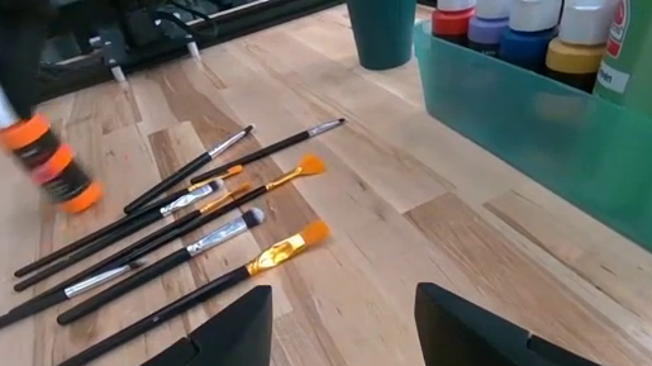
Question: When the gripper slides sideways to push the brushes seen at (163, 241), which side of the gripper leads, right or left, from the camera's view?
Answer: left

Question: From the camera's view, which side of the gripper is the bottle seen at (50, 158) on, left or right?
Answer: left

Question: Suppose a robot must pull the bottle seen at (50, 158), not push it, so it lines up with the image centre. Which side of the bottle seen at (50, 158) should the gripper hold, right or left?
Answer: right

